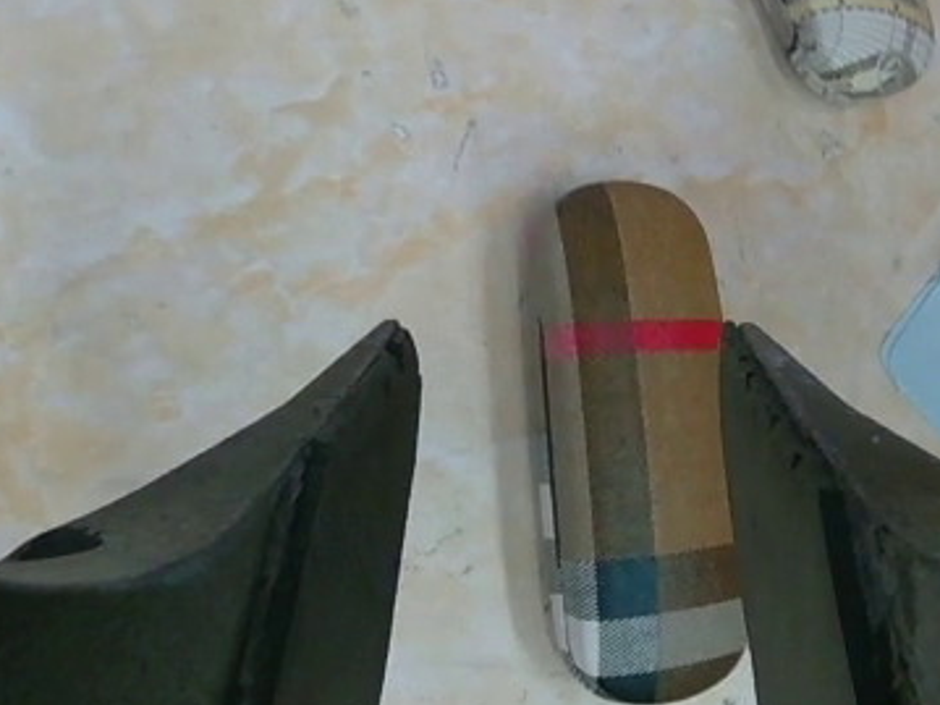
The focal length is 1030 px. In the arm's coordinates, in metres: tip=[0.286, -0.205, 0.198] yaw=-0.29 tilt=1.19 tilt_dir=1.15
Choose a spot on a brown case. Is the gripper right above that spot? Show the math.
Brown case: pixel (642, 449)
Going straight down, the gripper lands at: (393, 449)
Gap right in the image ~ 0.068 m
Gap up in the image ~ -0.001 m
Image right, in the arm's axes = (cos(yaw), sin(yaw)) = (cos(-0.29), sin(-0.29)) = (0.958, -0.286)
Image up, in the arm's axes = (-sin(yaw), cos(yaw)) = (0.286, 0.958)
Move = gap right * image right + gap up * image up = 0.068 * (0.958, -0.286) + (-0.001) * (0.286, 0.958) = (0.065, -0.020) m
New position = tip + move = (0.286, -0.205) + (0.065, -0.020) = (0.351, -0.225) m
Length of the move = sqrt(0.065**2 + (-0.020)**2) = 0.068 m
Lined up (within 0.02 m)? 0.068 >= 0.02, so no
